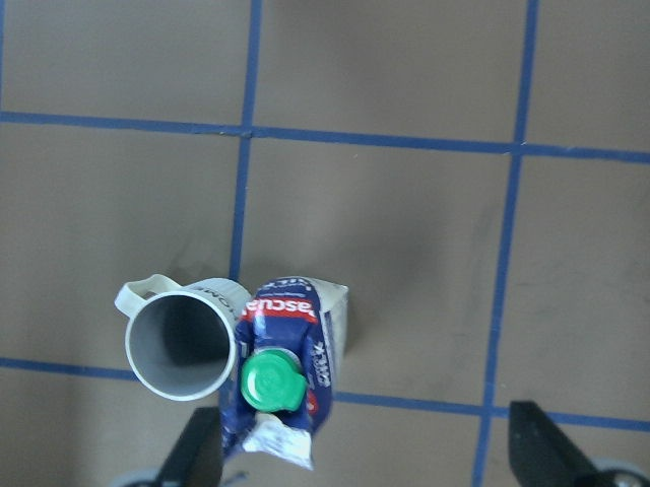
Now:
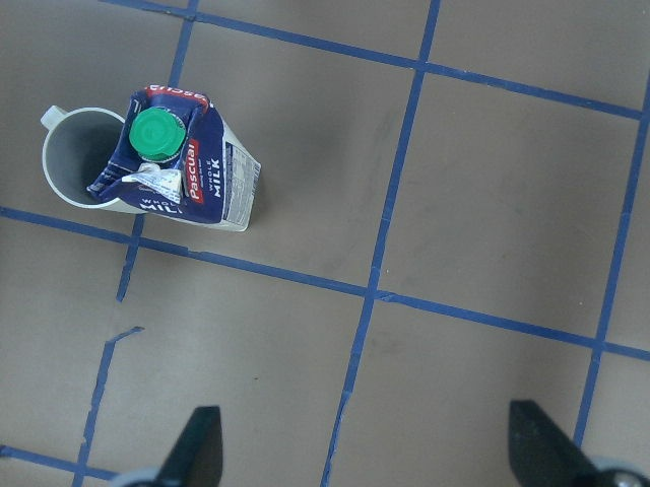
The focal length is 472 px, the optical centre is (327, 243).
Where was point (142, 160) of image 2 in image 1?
[259, 411]
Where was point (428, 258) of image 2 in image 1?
[548, 366]
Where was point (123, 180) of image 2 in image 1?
[245, 448]
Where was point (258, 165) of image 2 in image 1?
[346, 290]
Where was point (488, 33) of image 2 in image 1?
[592, 100]
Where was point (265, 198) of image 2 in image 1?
[357, 322]
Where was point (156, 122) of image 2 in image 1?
[271, 370]
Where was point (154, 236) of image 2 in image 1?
hidden
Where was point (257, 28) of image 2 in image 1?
[322, 134]
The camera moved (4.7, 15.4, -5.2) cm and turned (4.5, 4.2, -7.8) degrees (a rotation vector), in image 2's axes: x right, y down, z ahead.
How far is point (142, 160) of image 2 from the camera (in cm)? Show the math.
Match in image 1: (259, 411)
Lens distortion: small
Without the rotation = (259, 411) rotated by (-4.5, -4.2, 7.8) degrees = (195, 443)
Parallax in y = 443 - 160 = 283 px
Pixels from centre = 443 - 243 = 200 px
Depth = (focal length · move down - pixels from centre · move ahead) / parallax = (472 · 15.4 - 200 · (-5.2)) / 283 = (7268.8 - (-1040)) / 283 = 8308.8 / 283 = 29.4 cm
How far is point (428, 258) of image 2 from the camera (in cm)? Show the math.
Match in image 1: (548, 366)
Lens distortion: small
Without the rotation = (548, 366) rotated by (-4.5, -4.2, 7.8) degrees = (491, 429)
Parallax in y = 429 - 258 = 171 px
Pixels from centre = 429 - 243 = 186 px
Depth = (focal length · move down - pixels from centre · move ahead) / parallax = (472 · 15.4 - 186 · (-5.2)) / 171 = (7268.8 - (-967.2)) / 171 = 8236 / 171 = 48.2 cm
